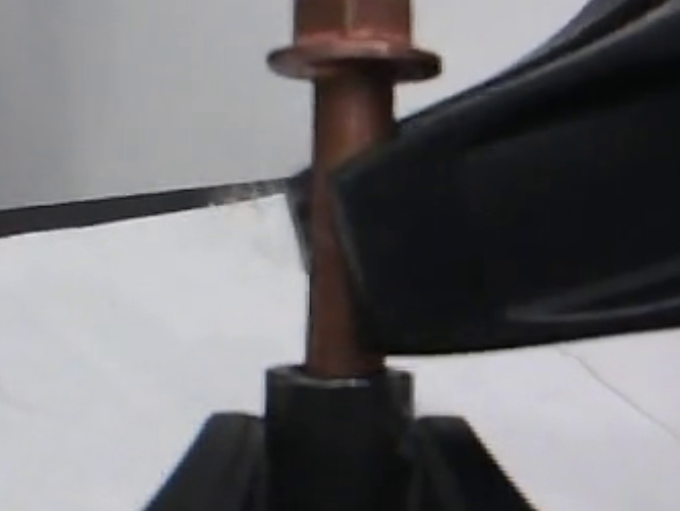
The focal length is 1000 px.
Input: Tell me whether pixel (526, 180) is closer to the camera than pixel (182, 224).
1: Yes
2: No
Output: 1: Yes
Input: Report the depth value at pixel (220, 473).
1: 0.178 meters
2: 0.099 meters
Output: 2: 0.099 meters
Input: Guess how far pixel (296, 410) is from the lens.
1: 0.110 meters
2: 0.051 meters
3: 0.525 meters
4: 0.241 meters
Output: 1: 0.110 meters
